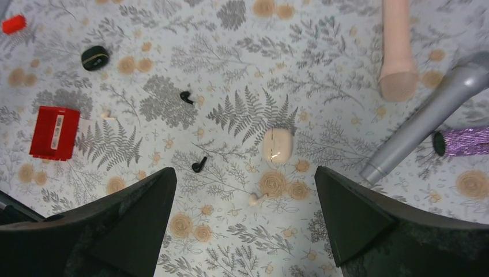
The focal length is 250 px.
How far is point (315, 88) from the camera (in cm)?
40.9
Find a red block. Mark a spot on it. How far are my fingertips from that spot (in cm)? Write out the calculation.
Where the fingertips would meet: at (245, 172), depth ≈ 14.9 cm
Red block: at (56, 124), depth ≈ 50.5 cm
Ahead = object depth - fingertip depth = 50.5 - 14.9 = 35.6 cm
Right of the fingertips ≈ -38.8 cm
Down from the fingertips ≈ -5.3 cm
Straight-line distance = sqrt(ahead^2 + right^2 + down^2) = sqrt(35.6^2 + (-38.8)^2 + (-5.3)^2) = 52.9 cm
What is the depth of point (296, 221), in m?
0.386
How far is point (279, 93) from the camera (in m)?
0.420
